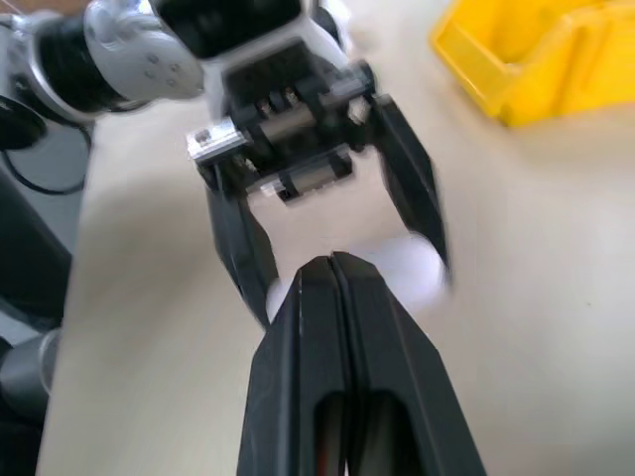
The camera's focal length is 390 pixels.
Figure out whether the spot at (414, 212) or the spot at (161, 64) is nearer the camera.
Answer:
spot at (414, 212)
Figure out whether the spot at (227, 85) or the spot at (505, 123) is nearer the camera.
Answer:
spot at (227, 85)
Figure out whether the spot at (394, 321) or the spot at (580, 51) is nearer the camera.
Answer:
spot at (394, 321)
Tell me how far into the scene the spot at (325, 99) sits, measured from the camera. Give it in cm. Number only.
Answer:
14
